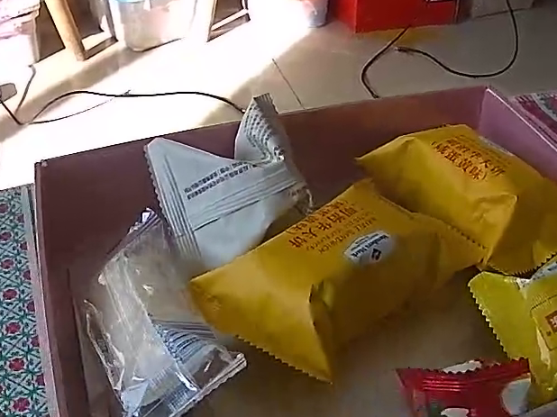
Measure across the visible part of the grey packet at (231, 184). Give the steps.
Real size ≈ 6.3 cm
Endpoints: (163, 213), (292, 160)
Apparent size = √((292 - 163)² + (213 - 160)²) = 139 px
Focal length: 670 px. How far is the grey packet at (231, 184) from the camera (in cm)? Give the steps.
Depth = focal length × real size / apparent size = 670 × 6.3 / 139 = 30.4 cm
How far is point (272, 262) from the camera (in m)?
0.254
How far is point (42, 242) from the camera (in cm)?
26.9
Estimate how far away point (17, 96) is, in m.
1.084
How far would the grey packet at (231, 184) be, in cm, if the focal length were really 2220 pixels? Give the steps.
Depth = focal length × real size / apparent size = 2220 × 6.3 / 139 = 100.6 cm
